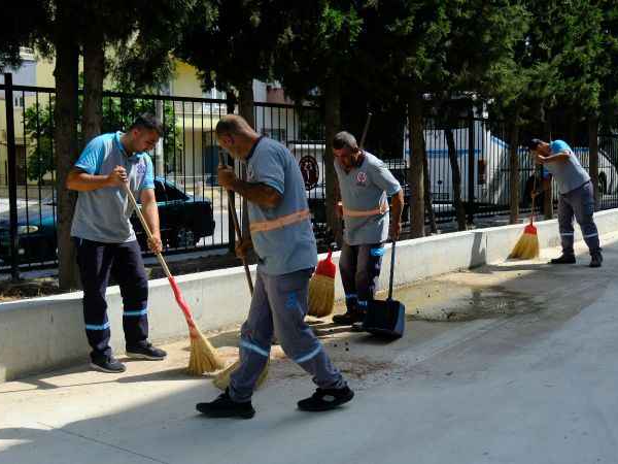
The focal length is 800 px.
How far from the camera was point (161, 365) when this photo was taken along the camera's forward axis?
6001mm

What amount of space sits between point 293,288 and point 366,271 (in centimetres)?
242

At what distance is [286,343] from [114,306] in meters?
2.01

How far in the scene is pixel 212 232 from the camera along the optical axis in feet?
38.7

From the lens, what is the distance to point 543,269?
1099cm

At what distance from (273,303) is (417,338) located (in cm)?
252

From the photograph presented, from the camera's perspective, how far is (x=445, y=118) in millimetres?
13415

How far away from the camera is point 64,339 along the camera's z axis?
588cm

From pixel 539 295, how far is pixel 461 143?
7099mm

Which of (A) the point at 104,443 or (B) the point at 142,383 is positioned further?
(B) the point at 142,383

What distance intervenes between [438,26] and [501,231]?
11.2 feet

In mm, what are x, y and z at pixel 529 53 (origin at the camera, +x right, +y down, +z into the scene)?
(3831, -3099, 13908)

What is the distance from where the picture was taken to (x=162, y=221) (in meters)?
11.7

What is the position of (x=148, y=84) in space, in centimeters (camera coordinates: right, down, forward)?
(-186, -172, 928)

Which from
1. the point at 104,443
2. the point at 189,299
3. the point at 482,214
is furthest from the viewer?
the point at 482,214

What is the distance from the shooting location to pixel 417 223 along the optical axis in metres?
11.8

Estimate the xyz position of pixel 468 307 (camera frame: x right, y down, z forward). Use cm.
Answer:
(166, 79, 835)

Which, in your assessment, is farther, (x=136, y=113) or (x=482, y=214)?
(x=482, y=214)

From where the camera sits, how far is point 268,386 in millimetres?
5533

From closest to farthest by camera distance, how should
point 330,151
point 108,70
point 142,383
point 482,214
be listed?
point 142,383 → point 108,70 → point 330,151 → point 482,214

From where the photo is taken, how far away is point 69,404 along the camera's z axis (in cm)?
507

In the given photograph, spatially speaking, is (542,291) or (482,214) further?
(482,214)

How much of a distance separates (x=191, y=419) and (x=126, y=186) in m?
1.73
